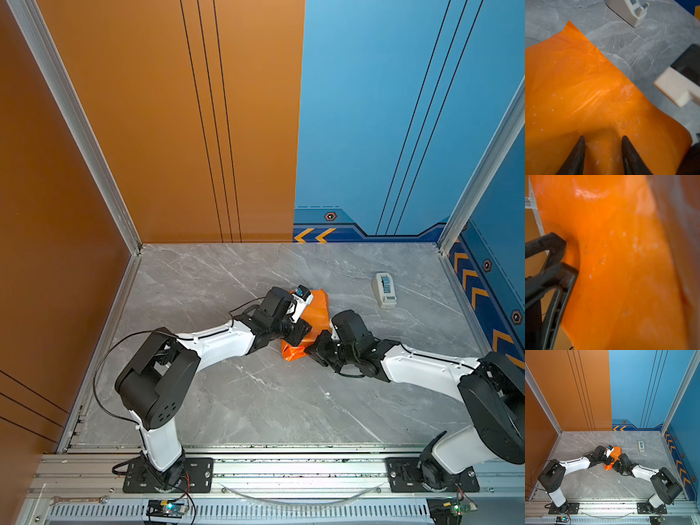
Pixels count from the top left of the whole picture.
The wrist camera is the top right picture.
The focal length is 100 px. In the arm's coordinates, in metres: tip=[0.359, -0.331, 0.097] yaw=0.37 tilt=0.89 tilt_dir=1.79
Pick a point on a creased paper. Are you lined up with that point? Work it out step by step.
Creased paper: pixel (558, 91)
Where the gripper would land if lowered straight down: (602, 142)
Offset right in the picture ~ -0.047 m
Offset up in the picture ~ 0.046 m
Picture right, in the arm's axes = (cos(yaw), sin(yaw)) = (cos(0.37), sin(0.37)) = (0.932, 0.362)
Picture up, in the arm's axes = (-sin(yaw), cos(yaw)) = (-0.362, 0.932)
Move = offset right * picture right + offset up * picture up = -0.047 * (0.932, 0.362) + 0.046 * (-0.362, 0.932) = (-0.060, 0.026) m
Target = tip + move = (0.359, -0.331) + (-0.060, 0.026) = (0.299, -0.305) m
Distance to move = sqrt((-0.060)**2 + 0.026**2) = 0.065 m
Lined up (within 0.02 m)? 0.065 >= 0.02, so no
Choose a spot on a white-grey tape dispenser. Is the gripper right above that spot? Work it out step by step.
White-grey tape dispenser: pixel (630, 11)
Where the gripper would land if lowered straight down: (602, 142)
Offset right in the picture ~ 0.088 m
Offset up in the picture ~ 0.282 m
Picture right, in the arm's axes = (cos(yaw), sin(yaw)) = (cos(0.37), sin(0.37)) = (0.932, 0.362)
Picture up, in the arm's axes = (-sin(yaw), cos(yaw)) = (-0.362, 0.932)
Move = offset right * picture right + offset up * picture up = 0.088 * (0.932, 0.362) + 0.282 * (-0.362, 0.932) = (-0.020, 0.295) m
Target = tip + move = (0.359, -0.331) + (-0.020, 0.295) = (0.339, -0.036) m
Distance to move = sqrt((-0.020)**2 + 0.295**2) = 0.296 m
Lined up (within 0.02 m)? 0.296 >= 0.02, so no
